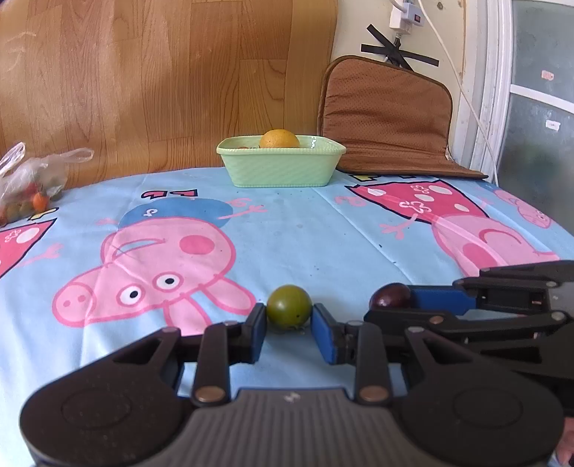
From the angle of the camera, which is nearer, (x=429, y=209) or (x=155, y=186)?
(x=429, y=209)

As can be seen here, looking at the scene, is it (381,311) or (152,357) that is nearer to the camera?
(152,357)

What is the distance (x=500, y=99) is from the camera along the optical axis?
0.458 meters

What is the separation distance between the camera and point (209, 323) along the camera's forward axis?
15.5 centimetres

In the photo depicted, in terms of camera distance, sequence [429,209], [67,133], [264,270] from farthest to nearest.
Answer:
[67,133] > [429,209] > [264,270]

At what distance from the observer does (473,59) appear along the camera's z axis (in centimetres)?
49.0

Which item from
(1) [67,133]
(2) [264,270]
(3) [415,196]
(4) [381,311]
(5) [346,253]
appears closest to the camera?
(4) [381,311]

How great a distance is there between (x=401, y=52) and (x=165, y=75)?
484mm

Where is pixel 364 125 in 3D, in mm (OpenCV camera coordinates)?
(160, -228, 533)

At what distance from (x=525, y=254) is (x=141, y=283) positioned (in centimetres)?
38.2

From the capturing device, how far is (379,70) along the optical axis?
481 millimetres

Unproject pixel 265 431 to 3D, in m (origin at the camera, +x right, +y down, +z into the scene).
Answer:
(-0.004, 0.039, 0.044)

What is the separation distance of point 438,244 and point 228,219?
0.677 ft

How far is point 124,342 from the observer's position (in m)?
0.133

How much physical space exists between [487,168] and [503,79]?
0.785 ft

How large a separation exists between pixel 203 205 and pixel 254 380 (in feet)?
0.718

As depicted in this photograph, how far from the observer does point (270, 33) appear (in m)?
0.393

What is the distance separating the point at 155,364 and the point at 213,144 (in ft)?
1.568

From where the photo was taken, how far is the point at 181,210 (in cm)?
28.7

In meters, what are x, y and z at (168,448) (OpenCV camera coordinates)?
(-0.023, 0.040, 0.037)

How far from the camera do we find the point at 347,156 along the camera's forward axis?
51.4 centimetres

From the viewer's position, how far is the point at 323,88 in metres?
0.485
